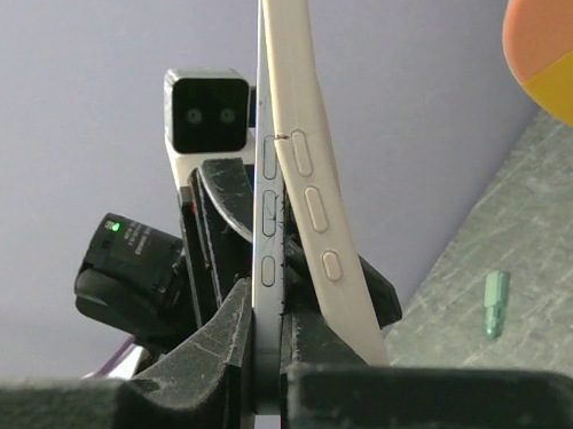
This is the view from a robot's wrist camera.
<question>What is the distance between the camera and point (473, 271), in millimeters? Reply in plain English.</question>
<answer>Relative to the camera, point (473, 271) sits at a depth of 667 mm.</answer>
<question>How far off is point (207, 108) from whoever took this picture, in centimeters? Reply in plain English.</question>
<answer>Relative to the camera, point (207, 108) sits at a depth of 26.6 cm.</answer>
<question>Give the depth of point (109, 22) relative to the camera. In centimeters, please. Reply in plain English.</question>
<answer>In this image, the depth of point (109, 22) is roughly 65.5 cm.</answer>
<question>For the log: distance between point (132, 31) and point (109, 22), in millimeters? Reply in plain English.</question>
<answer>The direct distance between point (132, 31) and point (109, 22) works out to 30 mm.</answer>
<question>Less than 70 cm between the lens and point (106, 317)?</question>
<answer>yes</answer>
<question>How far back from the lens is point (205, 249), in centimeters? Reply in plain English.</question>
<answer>The range from the camera to point (205, 249) is 23.8 cm.</answer>
